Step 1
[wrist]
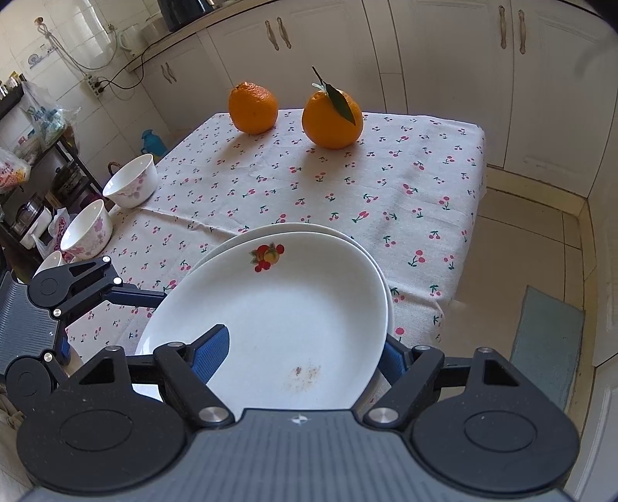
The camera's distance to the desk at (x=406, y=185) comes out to twenty-eight centimetres.
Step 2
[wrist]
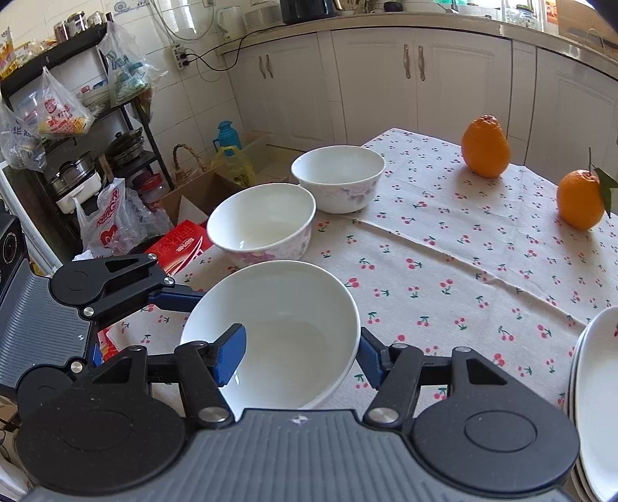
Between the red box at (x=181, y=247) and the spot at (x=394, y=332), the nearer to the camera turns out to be the spot at (x=394, y=332).
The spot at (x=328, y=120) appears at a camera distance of one hundred twenty-nine centimetres.
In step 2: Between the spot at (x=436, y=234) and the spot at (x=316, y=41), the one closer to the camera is the spot at (x=436, y=234).
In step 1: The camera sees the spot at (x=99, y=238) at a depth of thirty-seven centimetres.
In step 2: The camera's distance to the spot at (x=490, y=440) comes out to four centimetres.
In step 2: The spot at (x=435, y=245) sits twenty-eight centimetres from the camera.
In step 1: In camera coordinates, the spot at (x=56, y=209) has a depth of one hundred eleven centimetres.
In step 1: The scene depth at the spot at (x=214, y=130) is fifty-three centimetres.
